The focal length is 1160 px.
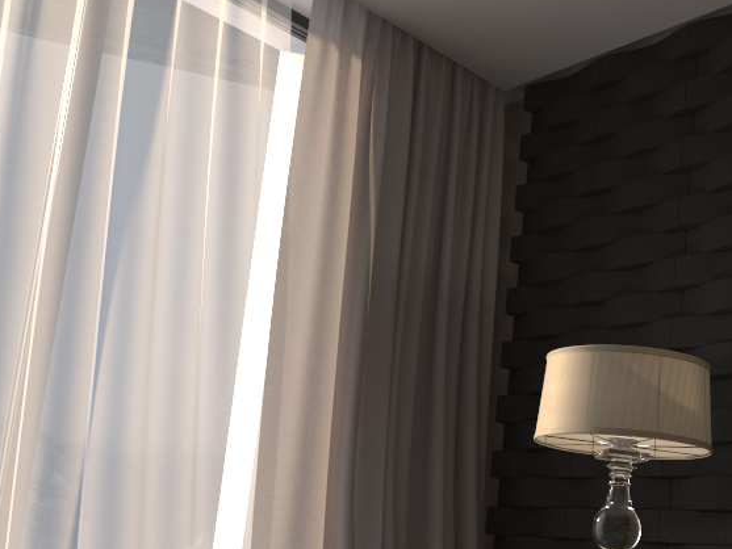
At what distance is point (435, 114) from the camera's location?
13.9 feet

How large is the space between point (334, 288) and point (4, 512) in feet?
4.11

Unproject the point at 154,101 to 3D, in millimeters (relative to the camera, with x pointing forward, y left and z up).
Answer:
(3403, 591, 485)

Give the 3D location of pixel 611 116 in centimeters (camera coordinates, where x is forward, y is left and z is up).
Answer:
(399, -85, 55)

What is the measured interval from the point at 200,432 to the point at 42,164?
888 mm

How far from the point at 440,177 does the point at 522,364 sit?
75 cm

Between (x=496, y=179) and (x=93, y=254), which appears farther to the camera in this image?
(x=496, y=179)

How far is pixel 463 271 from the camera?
4.20 metres

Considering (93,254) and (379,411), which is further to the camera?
(379,411)

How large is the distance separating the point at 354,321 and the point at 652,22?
140cm

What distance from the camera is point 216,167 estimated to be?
3603 millimetres

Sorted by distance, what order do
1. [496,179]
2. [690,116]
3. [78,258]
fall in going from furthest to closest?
1. [496,179]
2. [690,116]
3. [78,258]

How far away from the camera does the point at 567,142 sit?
4.19 meters

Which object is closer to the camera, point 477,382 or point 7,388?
point 7,388

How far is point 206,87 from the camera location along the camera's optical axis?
3.53 metres

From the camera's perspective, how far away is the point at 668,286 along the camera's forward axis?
3572mm

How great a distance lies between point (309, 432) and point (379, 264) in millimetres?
650

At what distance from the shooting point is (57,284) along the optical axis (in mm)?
3191

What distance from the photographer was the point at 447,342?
4.02m

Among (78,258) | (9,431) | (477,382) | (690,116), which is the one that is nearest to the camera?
(9,431)

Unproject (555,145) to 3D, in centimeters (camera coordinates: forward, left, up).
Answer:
(424, -70, 48)

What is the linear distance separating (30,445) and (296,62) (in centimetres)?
185

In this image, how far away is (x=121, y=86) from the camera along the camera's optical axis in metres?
3.31
